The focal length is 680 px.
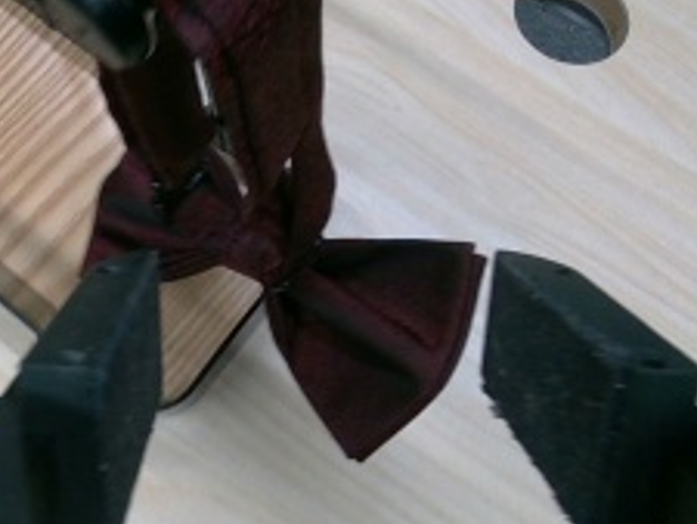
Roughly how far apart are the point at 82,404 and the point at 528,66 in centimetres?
27.1

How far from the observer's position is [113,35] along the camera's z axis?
0.233 feet

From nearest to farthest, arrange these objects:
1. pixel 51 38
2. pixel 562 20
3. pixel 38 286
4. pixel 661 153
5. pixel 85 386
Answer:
1. pixel 85 386
2. pixel 38 286
3. pixel 51 38
4. pixel 661 153
5. pixel 562 20

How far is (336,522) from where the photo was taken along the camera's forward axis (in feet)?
0.766

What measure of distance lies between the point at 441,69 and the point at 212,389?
16.4 cm

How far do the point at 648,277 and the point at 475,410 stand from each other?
87mm

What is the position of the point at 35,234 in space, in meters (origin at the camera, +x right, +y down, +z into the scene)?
(-0.118, -0.011, 0.242)

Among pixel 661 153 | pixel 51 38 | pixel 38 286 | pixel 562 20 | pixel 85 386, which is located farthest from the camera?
pixel 562 20

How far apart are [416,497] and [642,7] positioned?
233 millimetres

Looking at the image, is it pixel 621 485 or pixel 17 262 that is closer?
pixel 621 485

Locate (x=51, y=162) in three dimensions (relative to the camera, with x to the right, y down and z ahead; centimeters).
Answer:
(-11.6, -3.9, 25.1)

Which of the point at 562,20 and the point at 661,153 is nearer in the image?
the point at 661,153

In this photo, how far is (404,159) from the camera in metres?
0.278

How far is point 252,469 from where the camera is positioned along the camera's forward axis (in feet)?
0.771

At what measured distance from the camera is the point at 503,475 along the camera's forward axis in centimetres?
24.5

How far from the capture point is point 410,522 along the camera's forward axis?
236mm

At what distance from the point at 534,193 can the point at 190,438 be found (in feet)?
0.537

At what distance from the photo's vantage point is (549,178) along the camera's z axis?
0.926 ft

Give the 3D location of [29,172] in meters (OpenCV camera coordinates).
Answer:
(-0.124, -0.035, 0.249)

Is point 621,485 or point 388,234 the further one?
point 388,234

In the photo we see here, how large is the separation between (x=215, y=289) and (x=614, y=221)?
6.27 inches

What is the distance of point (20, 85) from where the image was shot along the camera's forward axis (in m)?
0.259

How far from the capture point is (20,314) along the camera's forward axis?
21.2cm
